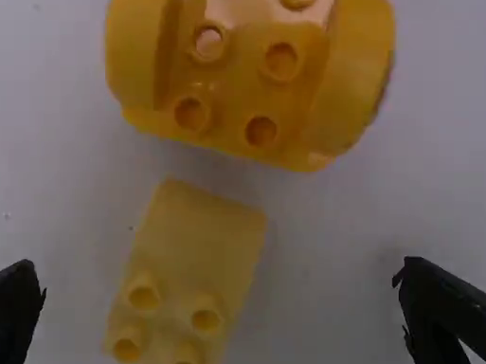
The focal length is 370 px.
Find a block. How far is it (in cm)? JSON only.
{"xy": [199, 241], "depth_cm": 10.0}
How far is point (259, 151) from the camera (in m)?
0.084
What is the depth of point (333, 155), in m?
0.083
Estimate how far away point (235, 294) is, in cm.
10.0
